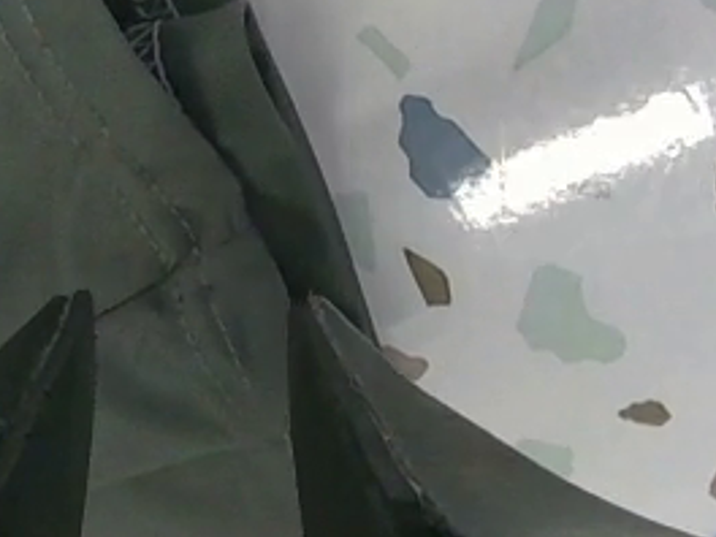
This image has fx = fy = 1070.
**Estimate the camera's range to pixel x=505, y=381.
[A] 121 millimeters
[B] 73 millimeters
[C] 202 millimeters**
[C] 202 millimeters

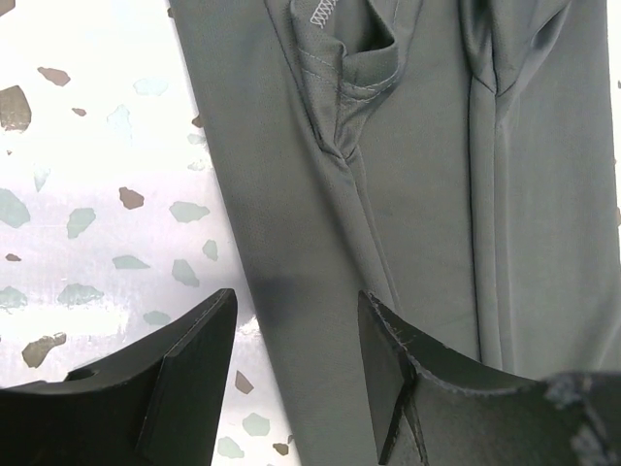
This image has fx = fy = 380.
**Estimate the camera's range to pixel x=142, y=407.
[A] 33 millimeters
[B] 66 millimeters**
[B] 66 millimeters

